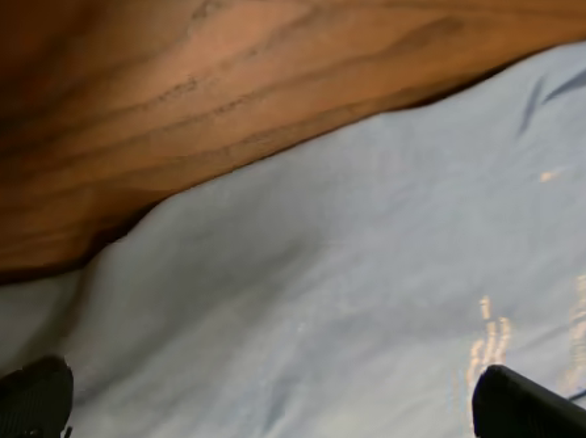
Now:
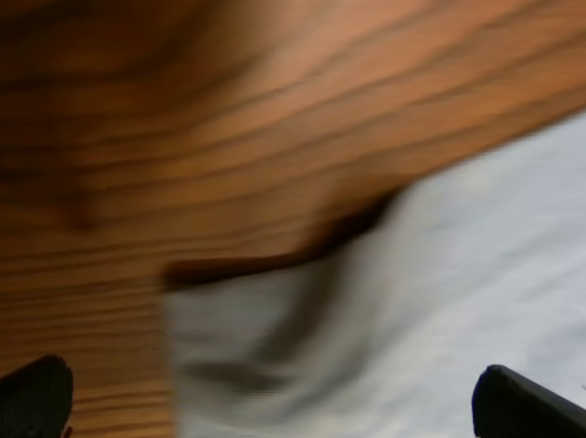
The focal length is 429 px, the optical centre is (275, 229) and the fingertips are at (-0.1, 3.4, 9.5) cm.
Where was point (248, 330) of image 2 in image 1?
[13, 338]
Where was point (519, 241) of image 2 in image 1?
[272, 249]
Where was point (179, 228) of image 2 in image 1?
out of view
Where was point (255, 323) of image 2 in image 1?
[20, 330]
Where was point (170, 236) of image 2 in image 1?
out of view
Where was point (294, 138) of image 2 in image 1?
[49, 157]
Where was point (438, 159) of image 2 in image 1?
[189, 178]
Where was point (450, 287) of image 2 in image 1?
[219, 291]
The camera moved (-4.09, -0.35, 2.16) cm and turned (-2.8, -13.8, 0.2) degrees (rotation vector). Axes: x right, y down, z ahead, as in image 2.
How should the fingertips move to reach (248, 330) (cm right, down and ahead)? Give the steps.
Match in image 1: (13, 338)
Lens distortion: small
With the camera's turn undone = (13, 338) rotated by (2.8, 13.8, -0.2) degrees = (141, 306)
Parallax in x = 141 - 248 = -107 px
Pixels from centre = 141 - 275 = -134 px
Depth = (focal length * move right - pixels from centre * move ahead) / parallax = (429 * (-4.09) - (-134) * 2.16) / (-107) = (-1754.61 - (-289.44)) / (-107) = -1465.17 / (-107) = 13.7 cm
Right of the camera = (x - centre x) * depth / focal length = (248 - 275) * 13.7 / 429 = -0.9 cm
Down from the camera = (y - centre y) * depth / focal length = (330 - 229) * 13.7 / 429 = 3.2 cm
From the fingertips = (right, down, depth) - fingertips = (-0.9, 3.2, 13.7) - (-0.1, 3.4, 9.5) = (-0.8, -0.2, 4.2) cm
Between the fingers? no
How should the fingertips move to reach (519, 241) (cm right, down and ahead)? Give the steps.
Match in image 1: (272, 249)
Lens distortion: small
With the camera's turn undone = (272, 249) rotated by (2.8, 13.8, -0.2) degrees = (377, 228)
Parallax in x = 377 - 519 = -142 px
Pixels from centre = 377 - 275 = 102 px
Depth = (focal length * move right - pixels from centre * move ahead) / parallax = (429 * (-4.09) - 102 * 2.16) / (-142) = (-1754.61 - 220.32) / (-142) = -1974.93 / (-142) = 13.9 cm
Right of the camera = (x - centre x) * depth / focal length = (519 - 275) * 13.9 / 429 = 7.9 cm
Down from the camera = (y - centre y) * depth / focal length = (241 - 229) * 13.9 / 429 = 0.4 cm
From the fingertips = (right, down, depth) - fingertips = (7.9, 0.4, 13.9) - (-0.1, 3.4, 9.5) = (8.0, -3.0, 4.4) cm
Between the fingers? no
